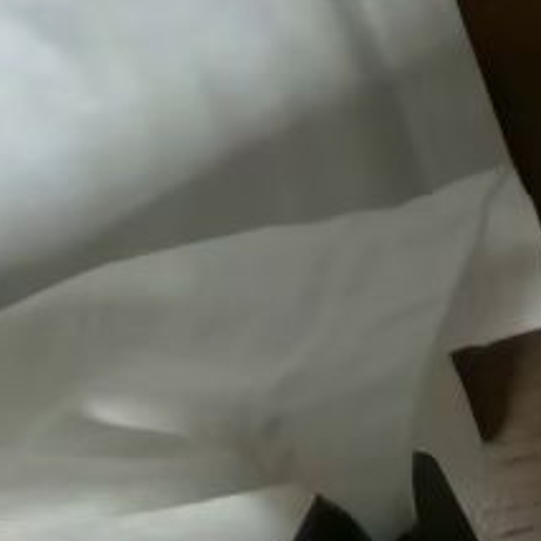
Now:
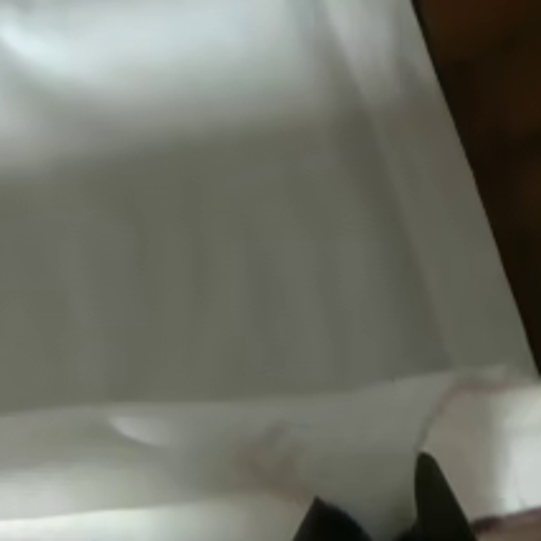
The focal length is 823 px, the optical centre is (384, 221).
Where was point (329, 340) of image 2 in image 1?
[305, 177]
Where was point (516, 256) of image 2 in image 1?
[507, 80]
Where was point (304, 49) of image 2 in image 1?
out of view
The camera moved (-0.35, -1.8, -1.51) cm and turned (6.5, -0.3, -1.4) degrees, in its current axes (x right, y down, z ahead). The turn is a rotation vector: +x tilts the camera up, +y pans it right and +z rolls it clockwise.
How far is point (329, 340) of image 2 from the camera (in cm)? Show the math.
In image 1: (305, 177)
Lens distortion: small
With the camera's turn undone = (305, 177) rotated by (-6.5, 0.3, 1.4) degrees = (309, 269)
Parallax in y = 269 - 340 = -71 px
Pixels from centre = 269 - 221 = 48 px
Depth = (focal length * move down - pixels from centre * move ahead) / parallax = (823 * (-1.8) - 48 * (-1.51)) / (-71) = (-1481.4 - (-72.48)) / (-71) = -1408.92 / (-71) = 19.8 cm
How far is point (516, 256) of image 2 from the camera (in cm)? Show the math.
In image 1: (507, 80)
Lens distortion: small
With the camera's turn undone = (507, 80) rotated by (-6.5, 0.3, 1.4) degrees = (512, 178)
Parallax in y = 178 - 256 = -78 px
Pixels from centre = 178 - 221 = -43 px
Depth = (focal length * move down - pixels from centre * move ahead) / parallax = (823 * (-1.8) - (-43) * (-1.51)) / (-78) = (-1481.4 - 64.93) / (-78) = -1546.33 / (-78) = 19.8 cm
